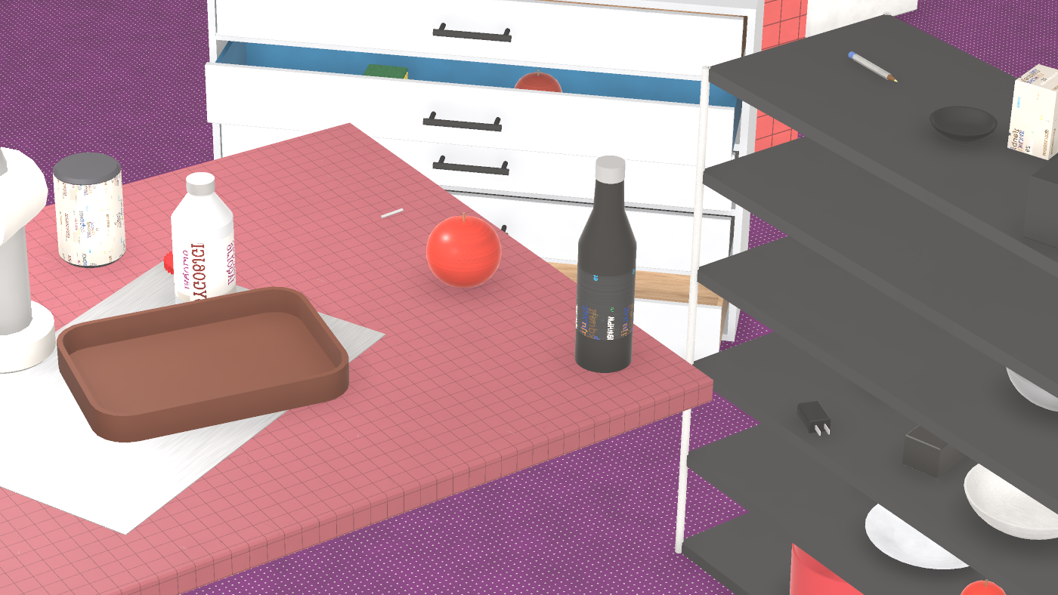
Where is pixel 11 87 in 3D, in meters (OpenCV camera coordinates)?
(-0.993, -0.404, 5.218)

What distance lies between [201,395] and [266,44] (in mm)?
1749

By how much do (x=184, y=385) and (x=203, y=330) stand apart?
4.43 inches

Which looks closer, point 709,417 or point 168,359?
point 168,359

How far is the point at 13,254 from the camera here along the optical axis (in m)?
2.766

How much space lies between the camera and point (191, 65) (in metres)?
5.320

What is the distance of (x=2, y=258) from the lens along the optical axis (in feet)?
9.060

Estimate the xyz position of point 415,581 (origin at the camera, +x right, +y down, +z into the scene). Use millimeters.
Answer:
(-160, 401, 3835)

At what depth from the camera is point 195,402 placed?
8.874 feet

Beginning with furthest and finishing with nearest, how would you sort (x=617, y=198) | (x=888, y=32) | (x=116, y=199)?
1. (x=888, y=32)
2. (x=116, y=199)
3. (x=617, y=198)

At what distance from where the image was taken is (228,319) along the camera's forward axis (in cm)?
290.4

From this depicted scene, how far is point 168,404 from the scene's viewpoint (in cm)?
275.4

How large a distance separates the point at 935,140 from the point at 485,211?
3.826 ft

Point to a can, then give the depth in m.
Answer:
(89, 210), 2.966 m

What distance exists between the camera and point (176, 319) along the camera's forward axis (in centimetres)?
287.7

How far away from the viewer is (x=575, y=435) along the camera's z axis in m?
2.742

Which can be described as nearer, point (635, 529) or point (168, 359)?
point (168, 359)

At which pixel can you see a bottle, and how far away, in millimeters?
(202,242), 2870 millimeters

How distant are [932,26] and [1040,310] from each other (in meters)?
2.336
